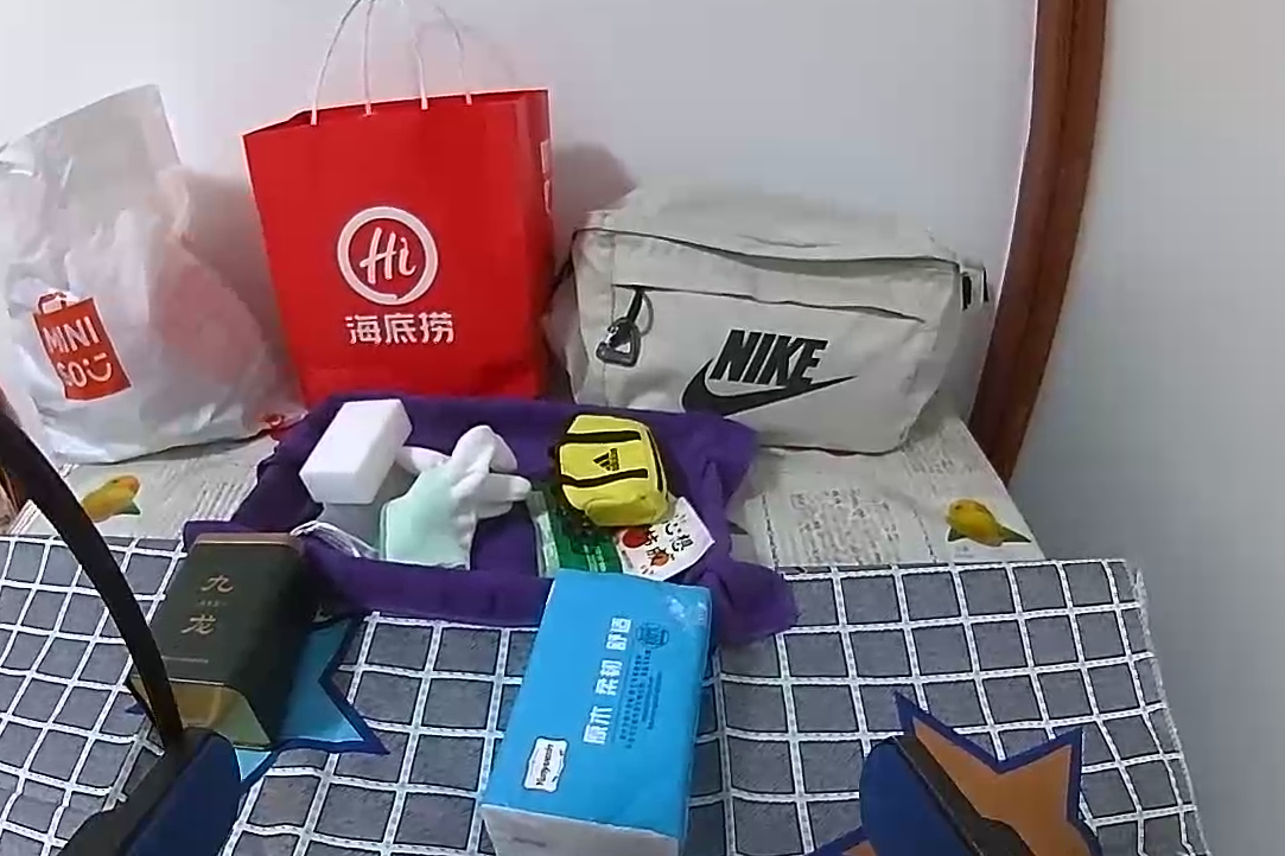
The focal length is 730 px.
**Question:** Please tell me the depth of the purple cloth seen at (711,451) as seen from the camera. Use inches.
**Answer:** 20.8

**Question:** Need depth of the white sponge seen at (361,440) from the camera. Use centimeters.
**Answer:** 50.1

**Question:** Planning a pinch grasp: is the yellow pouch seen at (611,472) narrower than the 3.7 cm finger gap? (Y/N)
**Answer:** N

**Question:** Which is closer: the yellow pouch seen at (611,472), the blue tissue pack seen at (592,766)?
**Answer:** blue tissue pack

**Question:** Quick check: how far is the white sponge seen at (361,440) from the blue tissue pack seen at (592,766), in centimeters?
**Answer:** 29.6

